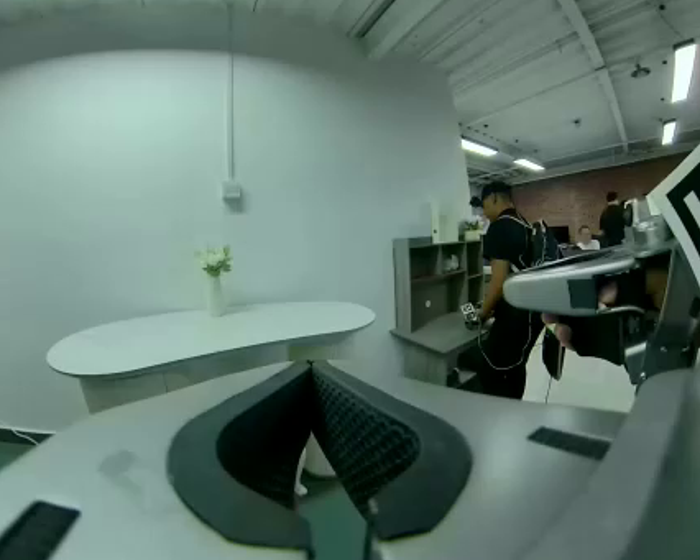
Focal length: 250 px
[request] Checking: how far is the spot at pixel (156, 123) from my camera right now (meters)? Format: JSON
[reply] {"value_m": 0.796}
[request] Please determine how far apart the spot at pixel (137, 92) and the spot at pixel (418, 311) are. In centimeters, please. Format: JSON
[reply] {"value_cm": 212.1}
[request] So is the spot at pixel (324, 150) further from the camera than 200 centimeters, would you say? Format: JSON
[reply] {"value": false}
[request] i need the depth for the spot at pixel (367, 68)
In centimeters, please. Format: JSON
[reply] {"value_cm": 135.0}
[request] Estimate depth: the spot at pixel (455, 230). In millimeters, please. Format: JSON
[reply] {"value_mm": 1801}
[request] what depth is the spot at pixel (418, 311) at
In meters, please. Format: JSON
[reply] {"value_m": 1.754}
